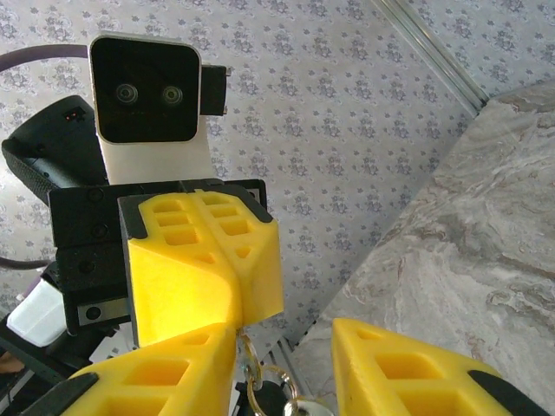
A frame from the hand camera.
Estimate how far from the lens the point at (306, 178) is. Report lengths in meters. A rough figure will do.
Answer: 0.76 meters
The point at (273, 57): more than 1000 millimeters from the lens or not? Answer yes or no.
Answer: no
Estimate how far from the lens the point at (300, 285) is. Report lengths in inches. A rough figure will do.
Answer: 31 inches
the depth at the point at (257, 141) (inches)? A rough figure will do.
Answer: 29 inches
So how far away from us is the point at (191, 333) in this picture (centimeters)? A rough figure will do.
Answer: 8 centimeters
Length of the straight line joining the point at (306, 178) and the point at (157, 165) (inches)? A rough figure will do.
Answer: 24 inches
